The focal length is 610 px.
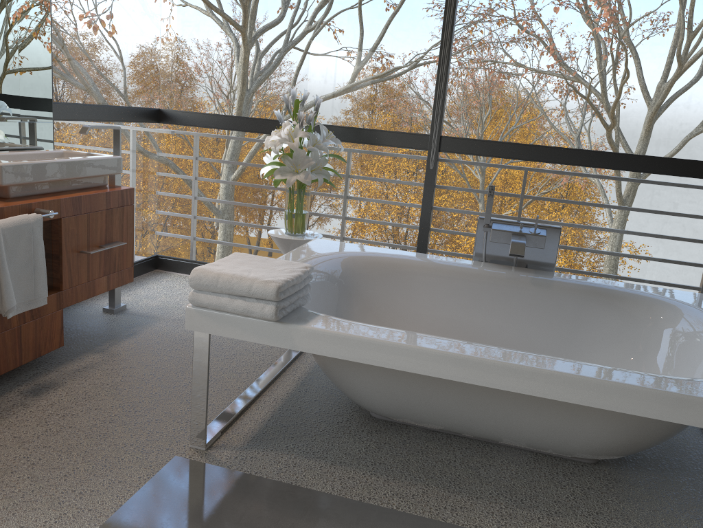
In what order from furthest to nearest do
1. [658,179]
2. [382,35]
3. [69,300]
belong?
[382,35], [658,179], [69,300]

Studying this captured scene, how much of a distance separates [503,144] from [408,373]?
185 centimetres

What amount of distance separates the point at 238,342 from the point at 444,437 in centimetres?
121

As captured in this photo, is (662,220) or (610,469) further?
(662,220)

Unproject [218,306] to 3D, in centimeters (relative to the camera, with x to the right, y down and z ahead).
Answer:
(-42, 15, 192)

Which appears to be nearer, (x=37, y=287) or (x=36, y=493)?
(x=36, y=493)

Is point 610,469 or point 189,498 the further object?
point 610,469

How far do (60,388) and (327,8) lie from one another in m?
14.1

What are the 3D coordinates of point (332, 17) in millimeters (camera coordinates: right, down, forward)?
(-463, -5889, 14936)

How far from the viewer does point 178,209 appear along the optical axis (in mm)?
36062

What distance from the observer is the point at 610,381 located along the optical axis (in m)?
1.67

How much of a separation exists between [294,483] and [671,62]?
1615 centimetres

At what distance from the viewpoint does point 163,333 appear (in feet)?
10.0

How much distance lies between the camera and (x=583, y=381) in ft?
5.52

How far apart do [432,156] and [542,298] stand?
1.16 m

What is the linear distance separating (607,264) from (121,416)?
1516 cm

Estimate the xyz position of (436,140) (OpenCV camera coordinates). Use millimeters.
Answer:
(490, -677, 3519)

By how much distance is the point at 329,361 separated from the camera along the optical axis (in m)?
2.21

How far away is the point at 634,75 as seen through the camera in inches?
188

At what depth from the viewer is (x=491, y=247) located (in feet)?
9.96

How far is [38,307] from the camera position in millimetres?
2489

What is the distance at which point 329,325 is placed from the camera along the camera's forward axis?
6.24ft

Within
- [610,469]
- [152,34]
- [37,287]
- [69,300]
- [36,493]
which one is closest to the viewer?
[36,493]
